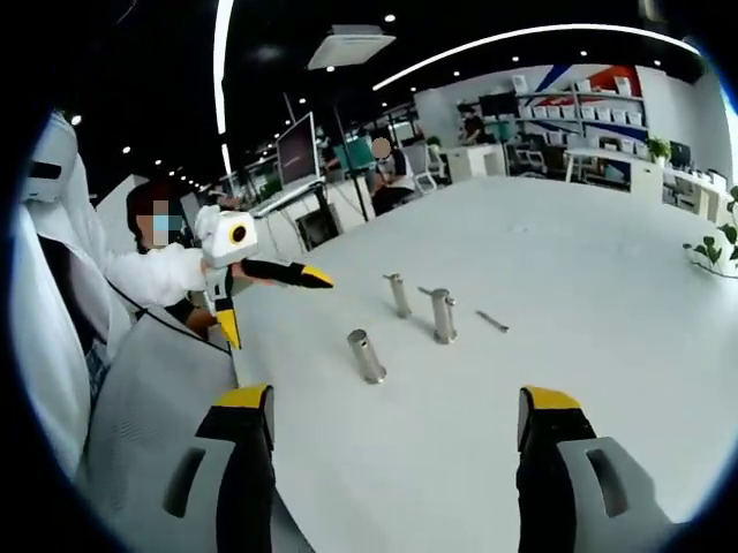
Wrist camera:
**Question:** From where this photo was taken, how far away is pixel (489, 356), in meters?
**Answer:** 0.237 m

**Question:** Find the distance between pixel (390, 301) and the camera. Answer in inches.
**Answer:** 14.8 in

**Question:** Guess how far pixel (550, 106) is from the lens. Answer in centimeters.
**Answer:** 308.0 cm

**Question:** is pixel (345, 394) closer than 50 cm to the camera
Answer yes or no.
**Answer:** Yes

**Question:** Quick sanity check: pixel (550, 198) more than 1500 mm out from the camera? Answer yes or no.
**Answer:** No

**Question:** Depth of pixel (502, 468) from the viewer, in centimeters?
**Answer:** 13.4 cm

